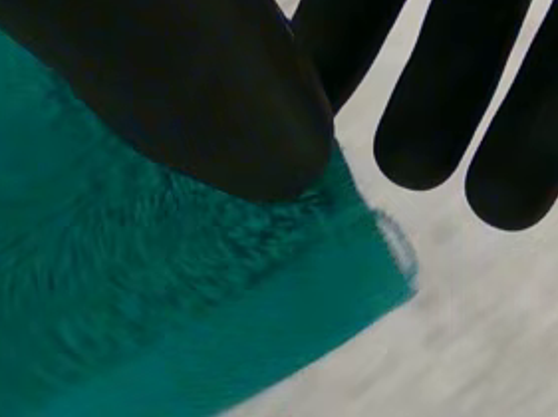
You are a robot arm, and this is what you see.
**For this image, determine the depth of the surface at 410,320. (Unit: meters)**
~0.531 m

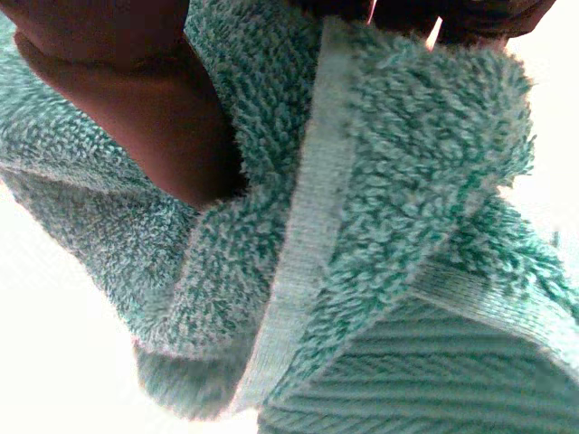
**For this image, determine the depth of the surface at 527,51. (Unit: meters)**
~0.504 m

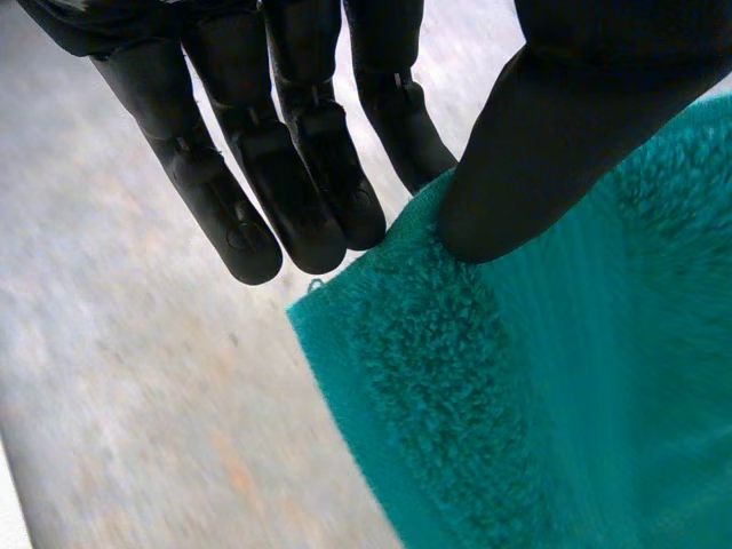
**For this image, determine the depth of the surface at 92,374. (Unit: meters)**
~0.582 m

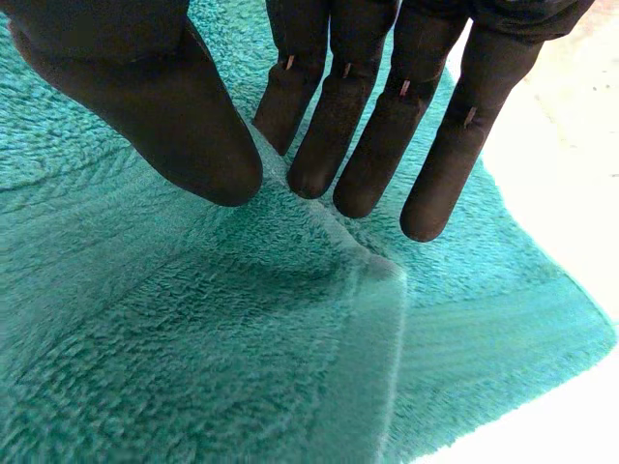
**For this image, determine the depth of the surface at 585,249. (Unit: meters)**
~0.349 m

